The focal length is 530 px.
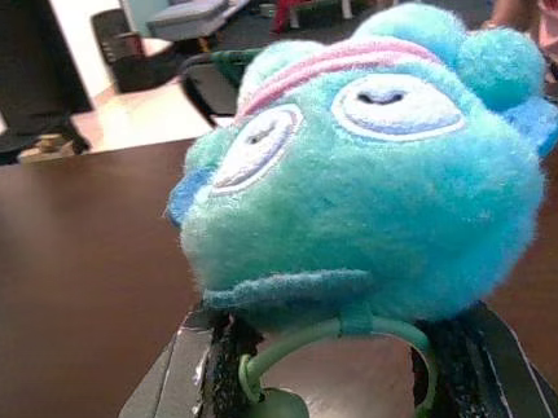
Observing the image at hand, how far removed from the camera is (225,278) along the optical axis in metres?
0.087

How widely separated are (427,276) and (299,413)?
3.6 centimetres

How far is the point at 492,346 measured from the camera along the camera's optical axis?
7.7 centimetres

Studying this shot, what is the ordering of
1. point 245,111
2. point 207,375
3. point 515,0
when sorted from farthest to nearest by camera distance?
point 515,0 > point 245,111 > point 207,375

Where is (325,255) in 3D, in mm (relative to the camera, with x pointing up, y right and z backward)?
(-7, 7, -80)

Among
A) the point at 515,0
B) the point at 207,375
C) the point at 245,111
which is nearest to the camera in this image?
the point at 207,375

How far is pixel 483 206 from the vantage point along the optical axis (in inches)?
3.11

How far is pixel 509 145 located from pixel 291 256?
3.8cm

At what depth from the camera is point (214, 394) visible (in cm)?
7.4

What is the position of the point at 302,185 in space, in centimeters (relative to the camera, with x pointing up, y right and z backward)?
(0.4, 0.4, -8.2)

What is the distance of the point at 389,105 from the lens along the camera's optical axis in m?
0.092

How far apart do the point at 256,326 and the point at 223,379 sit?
1.2 cm

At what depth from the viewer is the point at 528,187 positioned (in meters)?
0.083

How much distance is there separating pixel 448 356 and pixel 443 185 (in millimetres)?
25

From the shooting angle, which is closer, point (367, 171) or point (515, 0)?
point (367, 171)

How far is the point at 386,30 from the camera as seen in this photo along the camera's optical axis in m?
0.125

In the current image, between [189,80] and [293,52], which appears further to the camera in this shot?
[189,80]

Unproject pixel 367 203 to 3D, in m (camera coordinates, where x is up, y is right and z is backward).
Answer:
(0.001, 0.013, -0.079)

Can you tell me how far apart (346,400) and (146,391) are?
22.0 centimetres

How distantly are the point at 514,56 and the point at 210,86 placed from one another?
3.398ft

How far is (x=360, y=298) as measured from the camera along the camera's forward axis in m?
0.081

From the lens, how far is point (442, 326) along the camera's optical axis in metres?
0.083

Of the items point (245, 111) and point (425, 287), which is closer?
point (425, 287)
